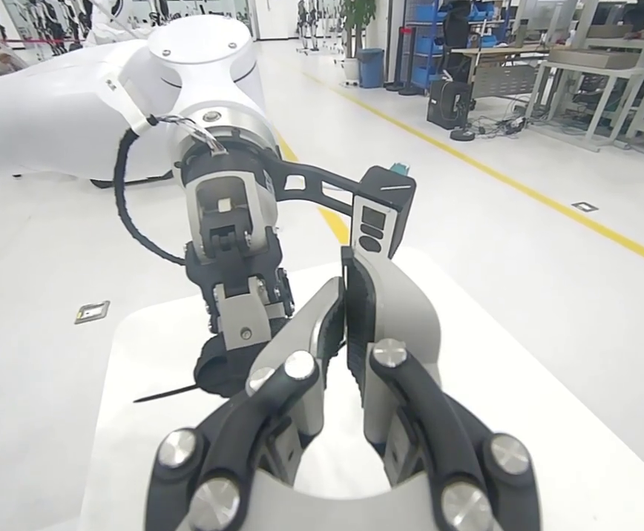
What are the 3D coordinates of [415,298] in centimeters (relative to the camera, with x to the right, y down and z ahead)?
(2.9, 1.0, 9.9)

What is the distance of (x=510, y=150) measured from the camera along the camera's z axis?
10.032 ft

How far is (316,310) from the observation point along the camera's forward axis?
10.6cm

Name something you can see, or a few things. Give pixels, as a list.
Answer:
- black zip tie (164, 394)

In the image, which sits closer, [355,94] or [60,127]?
[60,127]

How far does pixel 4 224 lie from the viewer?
240.7 cm

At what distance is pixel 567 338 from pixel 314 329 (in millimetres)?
1603

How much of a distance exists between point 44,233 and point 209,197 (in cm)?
269.3

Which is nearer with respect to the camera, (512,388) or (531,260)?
(512,388)

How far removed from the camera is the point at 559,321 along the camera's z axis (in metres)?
1.38

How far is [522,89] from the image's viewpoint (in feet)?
11.69

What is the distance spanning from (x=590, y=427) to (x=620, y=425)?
0.94 metres

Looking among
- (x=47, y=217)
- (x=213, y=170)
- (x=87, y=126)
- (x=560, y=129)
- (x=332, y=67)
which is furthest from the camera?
(x=332, y=67)

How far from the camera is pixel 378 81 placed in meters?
5.28

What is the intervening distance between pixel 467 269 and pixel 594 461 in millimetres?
1433

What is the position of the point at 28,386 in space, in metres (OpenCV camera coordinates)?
(-1.107, 0.462, 1.327)

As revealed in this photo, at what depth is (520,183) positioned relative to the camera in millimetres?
2478

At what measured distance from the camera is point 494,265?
171.7cm
